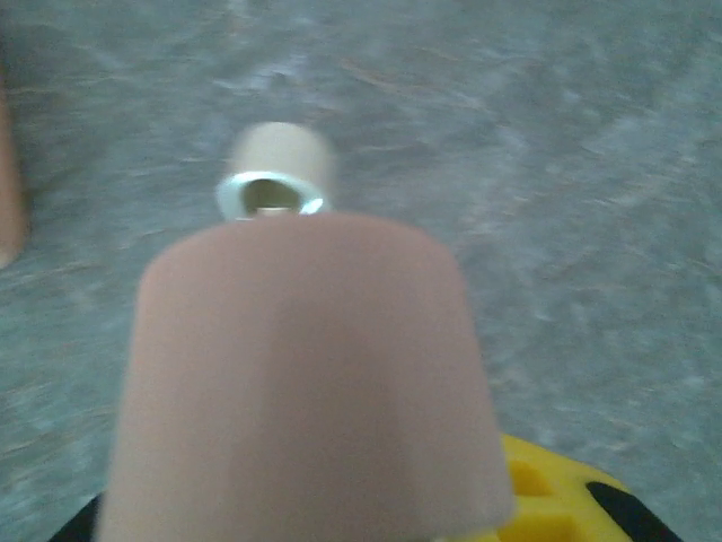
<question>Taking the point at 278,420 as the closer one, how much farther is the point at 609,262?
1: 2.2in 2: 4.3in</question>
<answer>2</answer>
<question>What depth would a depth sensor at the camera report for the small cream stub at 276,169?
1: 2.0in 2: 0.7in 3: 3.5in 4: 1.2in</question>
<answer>3</answer>
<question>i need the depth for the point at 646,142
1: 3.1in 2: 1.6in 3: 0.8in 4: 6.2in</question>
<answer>4</answer>
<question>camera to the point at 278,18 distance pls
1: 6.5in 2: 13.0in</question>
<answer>1</answer>
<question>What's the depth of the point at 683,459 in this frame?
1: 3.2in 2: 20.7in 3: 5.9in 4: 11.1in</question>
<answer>3</answer>
